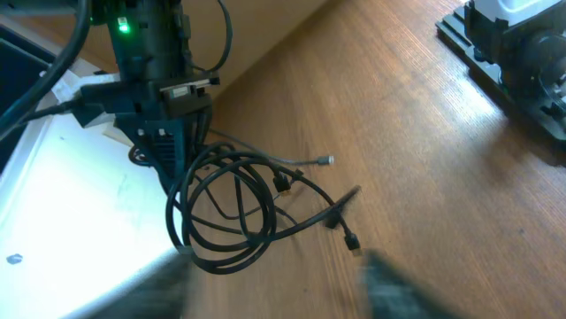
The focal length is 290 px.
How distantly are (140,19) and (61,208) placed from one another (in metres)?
0.543

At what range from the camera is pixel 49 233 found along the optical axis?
0.534m

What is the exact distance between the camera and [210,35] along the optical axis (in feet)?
2.726

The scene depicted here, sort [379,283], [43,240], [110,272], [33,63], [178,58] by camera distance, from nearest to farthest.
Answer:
1. [379,283]
2. [178,58]
3. [43,240]
4. [110,272]
5. [33,63]

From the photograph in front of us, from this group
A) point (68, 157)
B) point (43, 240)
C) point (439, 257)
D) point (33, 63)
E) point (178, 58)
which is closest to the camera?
point (178, 58)

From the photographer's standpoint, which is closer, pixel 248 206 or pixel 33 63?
pixel 248 206

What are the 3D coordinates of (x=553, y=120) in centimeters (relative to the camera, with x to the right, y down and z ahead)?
(33.0, -4.8, 34.8)

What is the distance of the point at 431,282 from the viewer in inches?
14.95

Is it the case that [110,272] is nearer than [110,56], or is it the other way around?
[110,272]

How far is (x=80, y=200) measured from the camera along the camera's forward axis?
60.8 cm

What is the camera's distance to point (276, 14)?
31.97 inches

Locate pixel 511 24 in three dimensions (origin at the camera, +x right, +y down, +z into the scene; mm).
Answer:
(228, -135, 284)

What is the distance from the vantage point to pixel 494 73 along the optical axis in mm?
412

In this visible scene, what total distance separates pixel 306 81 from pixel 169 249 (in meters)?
0.540

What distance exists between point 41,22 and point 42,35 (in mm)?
35

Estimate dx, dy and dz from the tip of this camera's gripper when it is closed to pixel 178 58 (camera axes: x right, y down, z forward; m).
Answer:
(-0.081, -0.112, 0.128)

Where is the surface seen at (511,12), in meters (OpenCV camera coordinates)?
(0.225, -0.145, 0.280)

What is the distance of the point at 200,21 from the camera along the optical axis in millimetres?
795

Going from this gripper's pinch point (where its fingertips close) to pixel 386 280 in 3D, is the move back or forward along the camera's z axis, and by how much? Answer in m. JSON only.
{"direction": "back", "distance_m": 0.021}

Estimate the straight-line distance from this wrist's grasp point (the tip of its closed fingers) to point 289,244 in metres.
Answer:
0.470

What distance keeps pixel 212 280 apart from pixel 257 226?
162 mm

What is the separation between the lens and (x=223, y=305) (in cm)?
58.5

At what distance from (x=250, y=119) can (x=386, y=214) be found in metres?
0.470

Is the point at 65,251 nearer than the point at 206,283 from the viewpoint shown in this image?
Yes

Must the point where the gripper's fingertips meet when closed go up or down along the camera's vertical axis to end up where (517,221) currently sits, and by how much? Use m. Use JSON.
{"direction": "down", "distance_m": 0.041}

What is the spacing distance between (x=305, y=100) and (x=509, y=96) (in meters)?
0.397

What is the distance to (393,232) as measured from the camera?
0.437 meters
